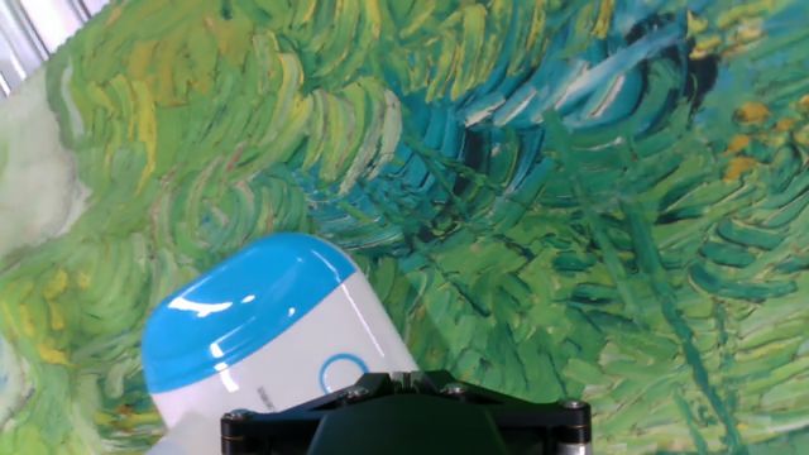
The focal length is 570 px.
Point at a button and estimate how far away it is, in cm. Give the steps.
Location: (344, 368)
Opposite edges: (320, 378), (363, 362)
Span in the image = √((363 - 320)² + (378 - 362)²) = 46 px
Real span ≈ 2.5 cm
Distance = focal length · real span / span in the image = 570 · 2.5 / 46 = 31.0 cm
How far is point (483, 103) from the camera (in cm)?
28.1
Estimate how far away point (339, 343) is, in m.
0.292
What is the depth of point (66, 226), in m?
0.361
